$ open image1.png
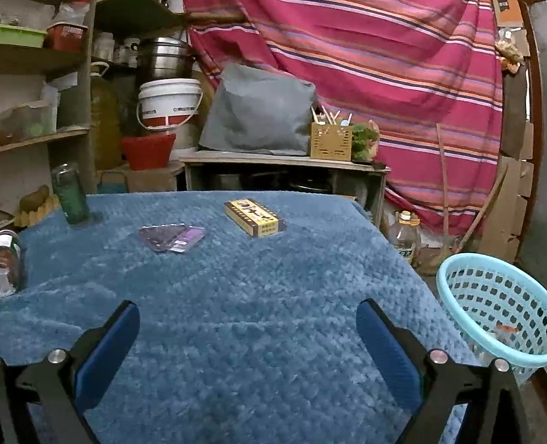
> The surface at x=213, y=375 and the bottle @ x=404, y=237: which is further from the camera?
Farther: the bottle @ x=404, y=237
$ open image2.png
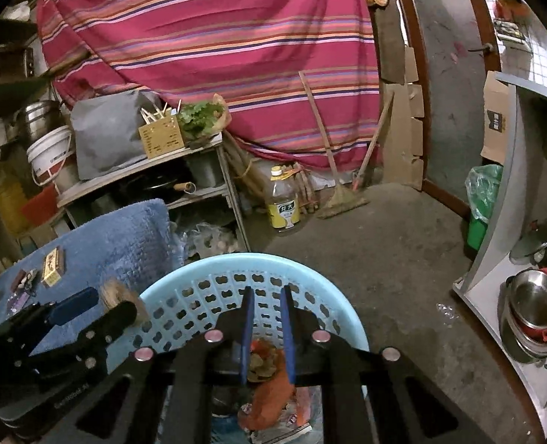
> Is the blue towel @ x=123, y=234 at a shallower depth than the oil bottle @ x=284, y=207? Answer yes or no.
Yes
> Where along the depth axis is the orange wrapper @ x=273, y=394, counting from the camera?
259 mm.
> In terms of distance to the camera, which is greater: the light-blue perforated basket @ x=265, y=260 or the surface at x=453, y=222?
The surface at x=453, y=222 is the more distant one.
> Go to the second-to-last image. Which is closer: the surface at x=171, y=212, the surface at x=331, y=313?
the surface at x=331, y=313
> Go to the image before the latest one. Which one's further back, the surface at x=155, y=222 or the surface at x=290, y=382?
Farther: the surface at x=155, y=222
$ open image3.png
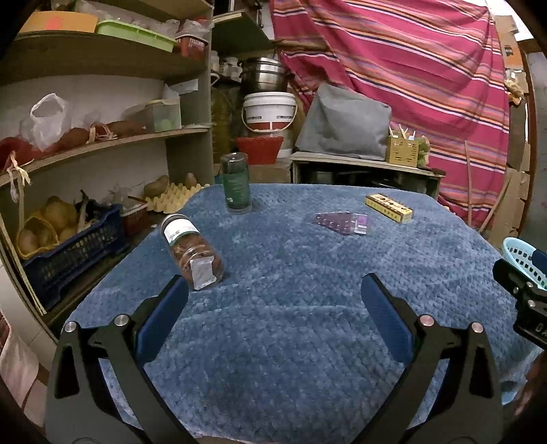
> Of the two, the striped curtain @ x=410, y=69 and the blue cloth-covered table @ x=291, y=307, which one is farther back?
The striped curtain sits farther back.
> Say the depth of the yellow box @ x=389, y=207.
Approximately 435 mm.
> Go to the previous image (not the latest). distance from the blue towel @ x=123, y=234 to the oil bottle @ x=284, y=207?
I get 808 mm.
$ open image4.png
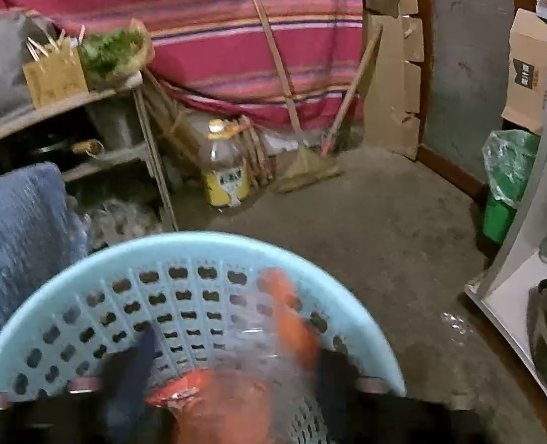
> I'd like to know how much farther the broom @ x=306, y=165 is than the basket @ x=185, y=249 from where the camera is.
1063 mm, approximately.
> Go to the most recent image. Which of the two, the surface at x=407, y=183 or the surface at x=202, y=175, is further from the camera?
The surface at x=407, y=183 is more distant.
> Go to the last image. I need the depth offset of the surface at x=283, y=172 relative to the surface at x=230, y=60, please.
It's 193 mm farther away.
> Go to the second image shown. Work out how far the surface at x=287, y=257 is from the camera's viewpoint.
Depth: 1037 mm.
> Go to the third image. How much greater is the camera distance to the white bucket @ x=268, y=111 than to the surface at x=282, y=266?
Just about 741 mm.
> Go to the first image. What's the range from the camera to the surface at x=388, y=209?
Close to 1381 mm.
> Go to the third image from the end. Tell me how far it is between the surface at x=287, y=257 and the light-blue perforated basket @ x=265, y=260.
Straight line: 788 mm.
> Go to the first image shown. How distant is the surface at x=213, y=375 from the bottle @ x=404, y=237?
My estimate is 1213 mm.
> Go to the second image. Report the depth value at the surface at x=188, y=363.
It's 59 mm away.
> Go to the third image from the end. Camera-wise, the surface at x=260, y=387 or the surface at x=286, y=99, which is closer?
It's the surface at x=260, y=387.
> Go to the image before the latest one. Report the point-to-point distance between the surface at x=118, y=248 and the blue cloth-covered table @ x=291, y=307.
Somewhere around 510 mm.
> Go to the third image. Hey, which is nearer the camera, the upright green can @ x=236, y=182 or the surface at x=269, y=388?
The surface at x=269, y=388 is closer to the camera.
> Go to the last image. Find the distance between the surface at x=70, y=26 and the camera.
Depth: 735 mm.
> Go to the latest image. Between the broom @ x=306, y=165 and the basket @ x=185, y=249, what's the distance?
About 1112 mm.
